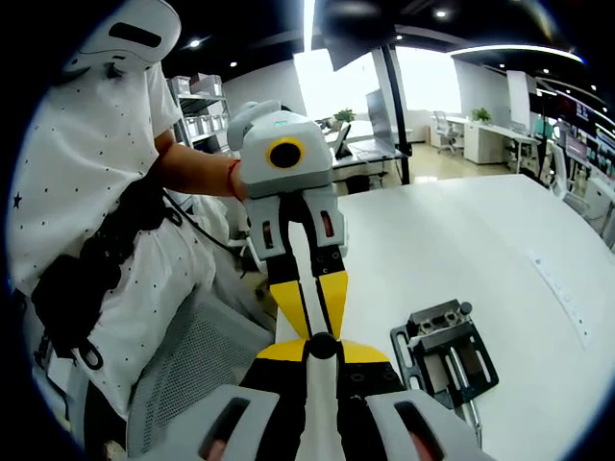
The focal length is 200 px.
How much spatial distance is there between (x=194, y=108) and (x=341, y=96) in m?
2.91

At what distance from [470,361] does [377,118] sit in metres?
0.88

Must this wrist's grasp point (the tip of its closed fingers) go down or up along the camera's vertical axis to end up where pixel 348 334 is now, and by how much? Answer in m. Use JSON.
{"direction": "down", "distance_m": 0.085}

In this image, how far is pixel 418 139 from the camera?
151.81 inches

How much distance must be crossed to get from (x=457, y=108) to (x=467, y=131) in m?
1.65

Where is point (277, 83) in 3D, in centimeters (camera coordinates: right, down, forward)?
(-87.4, -349.7, 342.9)

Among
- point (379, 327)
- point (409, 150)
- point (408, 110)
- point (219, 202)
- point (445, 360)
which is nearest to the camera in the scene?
point (445, 360)

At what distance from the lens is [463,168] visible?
240.6cm

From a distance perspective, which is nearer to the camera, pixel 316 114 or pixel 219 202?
pixel 219 202

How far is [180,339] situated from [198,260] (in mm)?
119

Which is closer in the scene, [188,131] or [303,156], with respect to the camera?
[303,156]

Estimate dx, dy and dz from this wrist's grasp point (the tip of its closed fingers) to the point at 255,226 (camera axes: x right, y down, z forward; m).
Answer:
(-0.055, -0.074, 0.036)

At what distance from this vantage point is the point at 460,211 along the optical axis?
0.47 meters

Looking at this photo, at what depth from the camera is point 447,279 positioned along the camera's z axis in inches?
12.71

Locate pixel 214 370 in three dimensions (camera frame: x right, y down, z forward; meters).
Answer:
(-0.145, 0.184, 0.220)

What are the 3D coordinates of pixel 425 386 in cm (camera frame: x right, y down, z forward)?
(14.3, 19.1, 18.8)

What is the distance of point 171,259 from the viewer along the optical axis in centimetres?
20.1

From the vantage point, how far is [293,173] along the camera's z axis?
15.2 cm

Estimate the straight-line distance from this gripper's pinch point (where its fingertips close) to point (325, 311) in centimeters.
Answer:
1.6

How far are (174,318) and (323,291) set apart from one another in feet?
0.71

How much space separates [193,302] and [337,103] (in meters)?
4.55

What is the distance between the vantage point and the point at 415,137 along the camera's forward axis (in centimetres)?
384.8

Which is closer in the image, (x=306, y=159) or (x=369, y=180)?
(x=306, y=159)

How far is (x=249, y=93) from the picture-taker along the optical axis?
11.707 ft

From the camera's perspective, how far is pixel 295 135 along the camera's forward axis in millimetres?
129

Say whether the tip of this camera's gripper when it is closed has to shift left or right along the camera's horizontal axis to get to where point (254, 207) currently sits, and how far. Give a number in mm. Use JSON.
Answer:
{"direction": "left", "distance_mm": 58}

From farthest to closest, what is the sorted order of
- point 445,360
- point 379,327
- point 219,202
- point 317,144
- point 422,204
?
point 219,202 → point 422,204 → point 379,327 → point 445,360 → point 317,144
